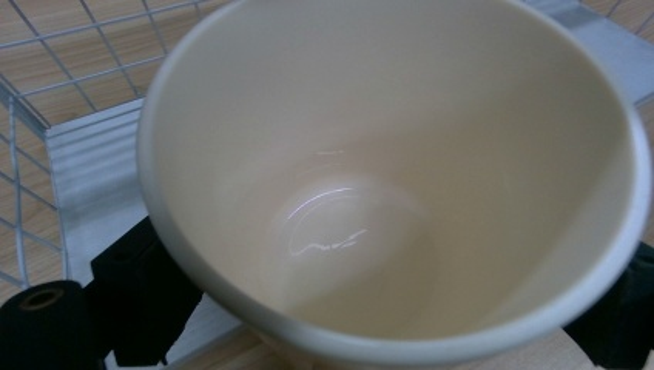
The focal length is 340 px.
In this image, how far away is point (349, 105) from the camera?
0.368ft

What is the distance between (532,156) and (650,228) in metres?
0.161

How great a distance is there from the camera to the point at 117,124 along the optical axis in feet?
0.629

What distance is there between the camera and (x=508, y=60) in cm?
8.6

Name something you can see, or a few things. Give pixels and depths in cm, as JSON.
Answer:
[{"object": "cup", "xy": [386, 191], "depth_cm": 13.7}]

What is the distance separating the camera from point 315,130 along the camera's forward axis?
0.117 m

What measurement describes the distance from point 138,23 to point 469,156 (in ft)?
0.939

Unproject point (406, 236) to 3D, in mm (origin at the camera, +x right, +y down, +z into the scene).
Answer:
(31, 20, 126)

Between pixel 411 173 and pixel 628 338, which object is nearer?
pixel 628 338

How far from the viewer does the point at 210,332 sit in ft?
0.448

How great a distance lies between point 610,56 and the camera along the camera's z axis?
0.235 m

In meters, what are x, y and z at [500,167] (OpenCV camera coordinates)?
(0.050, -0.005, 0.095)

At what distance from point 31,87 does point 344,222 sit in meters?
0.246

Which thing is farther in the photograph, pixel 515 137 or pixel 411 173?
pixel 411 173

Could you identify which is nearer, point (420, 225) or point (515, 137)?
point (515, 137)

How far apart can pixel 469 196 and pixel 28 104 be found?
229 mm

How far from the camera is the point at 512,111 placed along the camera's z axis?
90mm

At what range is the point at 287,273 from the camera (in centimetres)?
11.9
